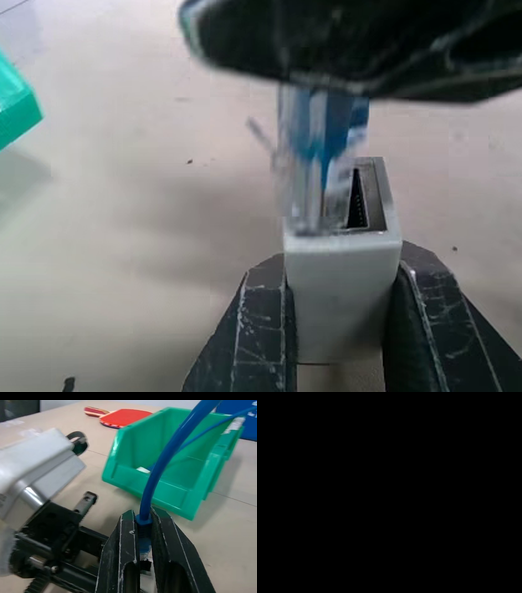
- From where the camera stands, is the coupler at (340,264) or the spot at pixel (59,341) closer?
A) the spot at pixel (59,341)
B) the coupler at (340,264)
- B
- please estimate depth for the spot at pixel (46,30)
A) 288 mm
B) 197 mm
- B
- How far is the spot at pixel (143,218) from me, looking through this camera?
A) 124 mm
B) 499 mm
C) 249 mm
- A
